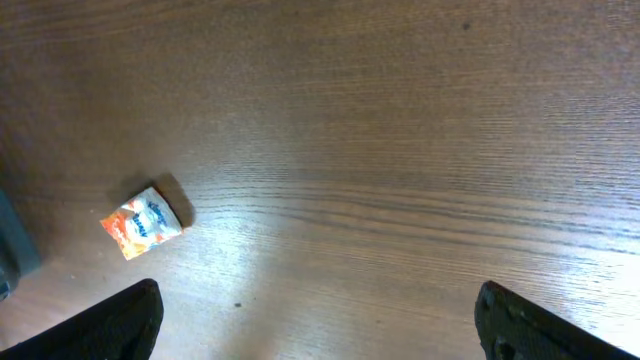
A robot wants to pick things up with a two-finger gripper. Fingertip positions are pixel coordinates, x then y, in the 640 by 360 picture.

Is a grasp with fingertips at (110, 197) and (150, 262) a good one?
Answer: Yes

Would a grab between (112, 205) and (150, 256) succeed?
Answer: Yes

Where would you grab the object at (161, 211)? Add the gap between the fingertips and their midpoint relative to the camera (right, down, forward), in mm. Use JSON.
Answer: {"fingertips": [[126, 191], [166, 250]], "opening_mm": 72, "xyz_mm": [-174, 44, 330]}

